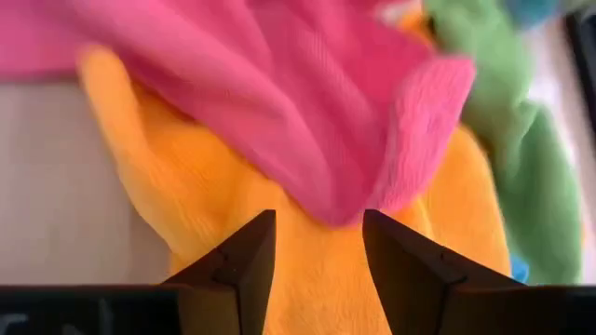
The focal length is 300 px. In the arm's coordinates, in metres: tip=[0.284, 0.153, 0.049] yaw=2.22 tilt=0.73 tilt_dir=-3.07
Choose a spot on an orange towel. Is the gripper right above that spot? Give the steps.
Orange towel: pixel (307, 271)
Spot straight below the gripper: (292, 224)
Offset right in the picture ≈ 0.005 m
Offset up in the picture ≈ -0.020 m
Picture right, in the arm's axes = (cos(yaw), sin(yaw)) = (cos(2.22), sin(2.22)) = (-0.605, 0.797)
Picture up, in the arm's axes = (-sin(yaw), cos(yaw)) = (-0.797, -0.605)
Move = offset right × picture right + offset up × picture up = 0.005 × (-0.605, 0.797) + (-0.020) × (-0.797, -0.605) = (0.013, 0.016) m
Goal = tip + move = (0.284, 0.153) + (0.013, 0.016) = (0.297, 0.169) m
Length of the move = √(0.013² + 0.016²) = 0.021 m
Lined up (within 0.02 m)? 0.021 ≥ 0.02, so no
